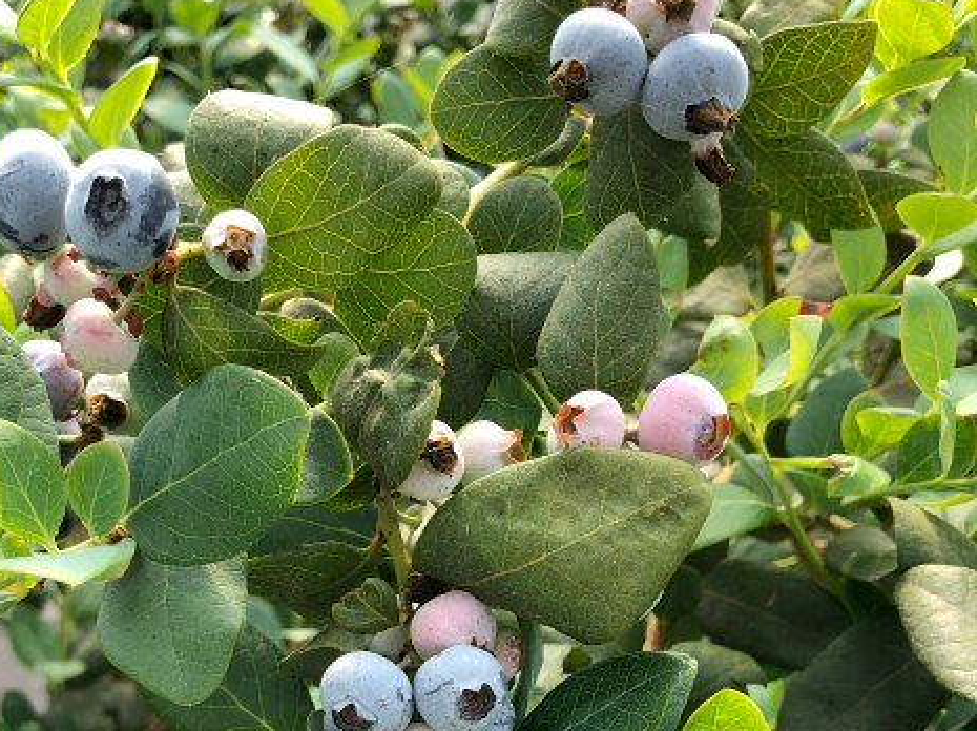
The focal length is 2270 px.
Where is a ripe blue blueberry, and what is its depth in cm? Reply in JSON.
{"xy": [24, 192], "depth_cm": 28.3}
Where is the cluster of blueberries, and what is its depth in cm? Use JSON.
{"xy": [95, 257], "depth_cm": 27.2}
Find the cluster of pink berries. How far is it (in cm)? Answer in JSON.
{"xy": [643, 32], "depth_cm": 30.9}
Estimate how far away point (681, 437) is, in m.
0.292
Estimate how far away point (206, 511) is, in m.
0.272
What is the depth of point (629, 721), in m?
0.291
